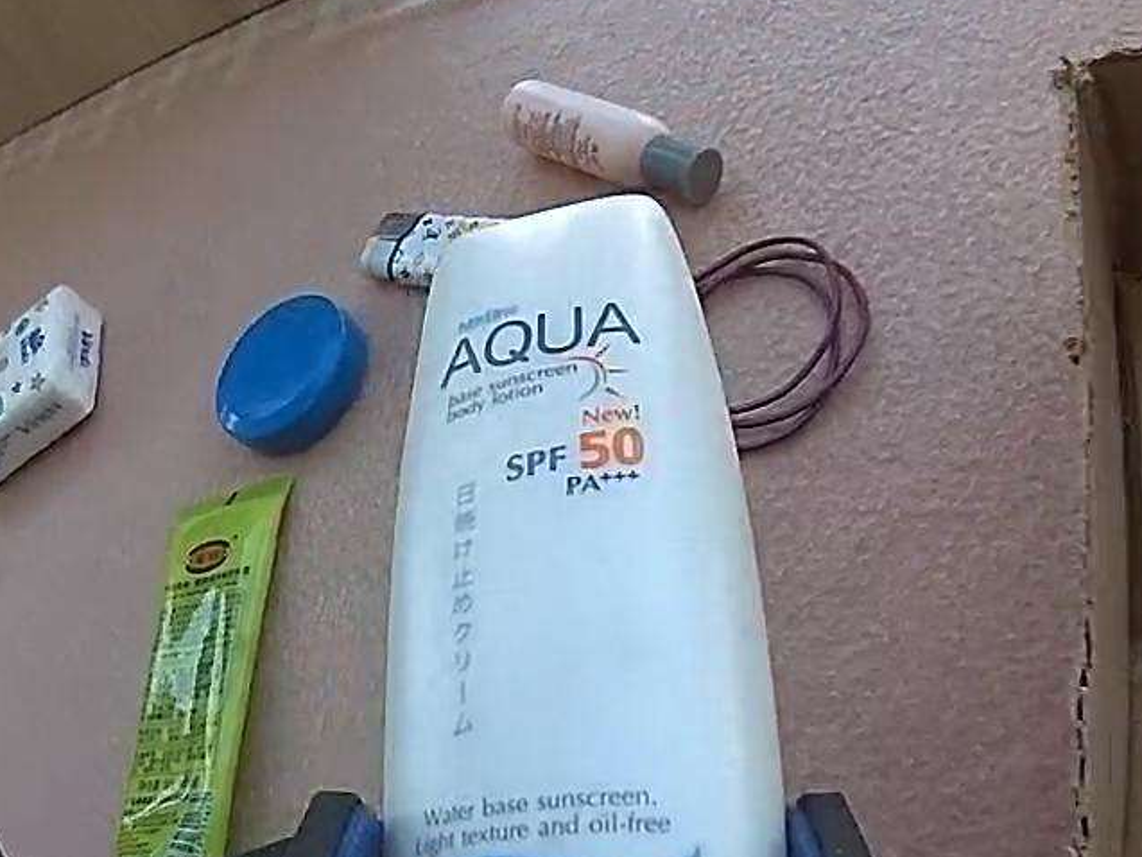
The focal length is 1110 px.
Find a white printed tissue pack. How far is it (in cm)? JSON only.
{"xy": [22, 388], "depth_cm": 36.3}
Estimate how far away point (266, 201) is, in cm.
38.3
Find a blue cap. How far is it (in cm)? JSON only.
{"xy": [293, 375], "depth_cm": 31.4}
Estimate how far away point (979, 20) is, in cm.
26.6
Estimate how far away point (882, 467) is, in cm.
23.1
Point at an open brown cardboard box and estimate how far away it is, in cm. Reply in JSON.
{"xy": [1089, 549], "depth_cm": 13.7}
